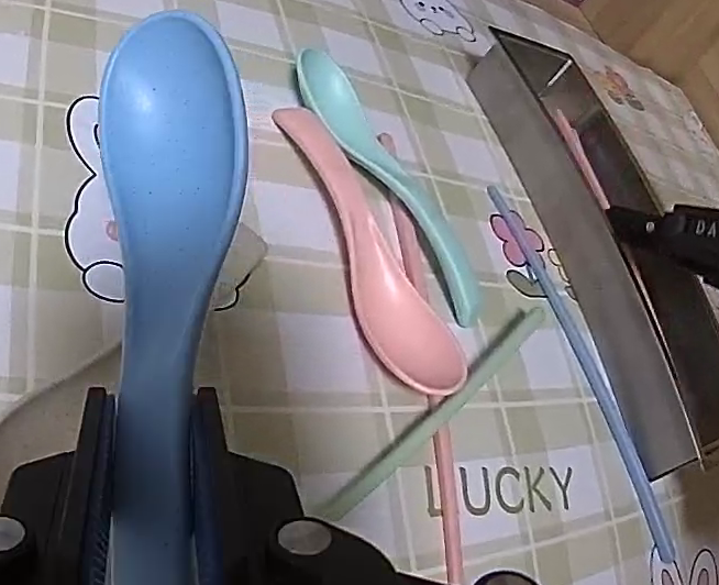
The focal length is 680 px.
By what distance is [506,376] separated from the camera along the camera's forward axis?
307mm

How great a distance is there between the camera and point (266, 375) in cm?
23.4

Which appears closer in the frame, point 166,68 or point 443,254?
point 166,68

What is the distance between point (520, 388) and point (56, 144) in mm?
227

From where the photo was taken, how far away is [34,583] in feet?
0.225

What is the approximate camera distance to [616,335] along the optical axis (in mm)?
349

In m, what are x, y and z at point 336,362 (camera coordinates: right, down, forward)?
(-0.008, 0.026, 0.255)

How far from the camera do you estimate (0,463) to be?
0.151 metres

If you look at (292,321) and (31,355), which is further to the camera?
(292,321)

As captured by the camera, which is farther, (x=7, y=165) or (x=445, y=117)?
(x=445, y=117)

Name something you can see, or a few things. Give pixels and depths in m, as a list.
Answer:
- green chopstick (438,414): 0.258 m
- blue chopstick (593,368): 0.341 m
- beige spoon (33,425): 0.161 m
- teal spoon (373,151): 0.311 m
- pink spoon (385,271): 0.272 m
- pink chopstick (448,511): 0.249 m

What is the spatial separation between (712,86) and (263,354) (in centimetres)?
75.3

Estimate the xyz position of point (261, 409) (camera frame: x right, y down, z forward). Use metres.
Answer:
(-0.032, 0.040, 0.227)

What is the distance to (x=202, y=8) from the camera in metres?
0.320

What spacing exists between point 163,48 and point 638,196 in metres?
0.365

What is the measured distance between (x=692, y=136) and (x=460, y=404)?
22.97 inches

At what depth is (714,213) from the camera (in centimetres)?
28.9

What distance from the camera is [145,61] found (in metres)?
0.138
